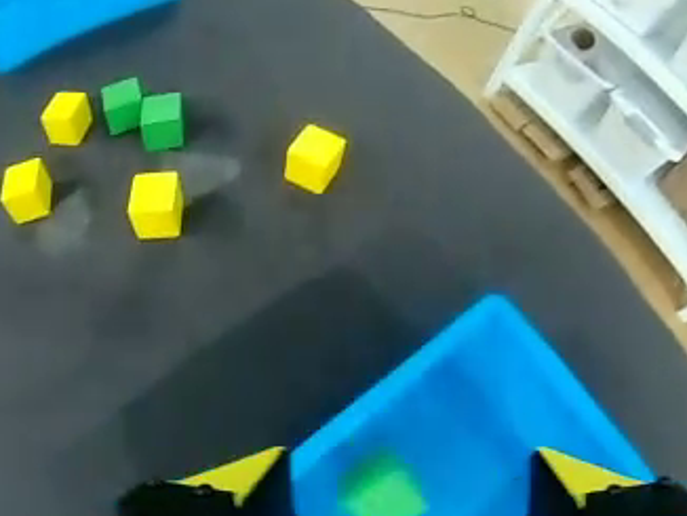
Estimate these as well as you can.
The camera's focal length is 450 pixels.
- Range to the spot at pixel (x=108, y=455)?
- It's roughly 0.210 m from the lens.
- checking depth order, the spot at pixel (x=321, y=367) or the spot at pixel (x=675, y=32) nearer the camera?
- The spot at pixel (x=321, y=367), it seems.
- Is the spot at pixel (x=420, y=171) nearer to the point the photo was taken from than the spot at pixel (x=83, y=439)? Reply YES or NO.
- NO
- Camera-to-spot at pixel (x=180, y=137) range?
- Approximately 0.307 m.
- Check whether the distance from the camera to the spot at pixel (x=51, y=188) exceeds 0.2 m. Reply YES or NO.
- YES
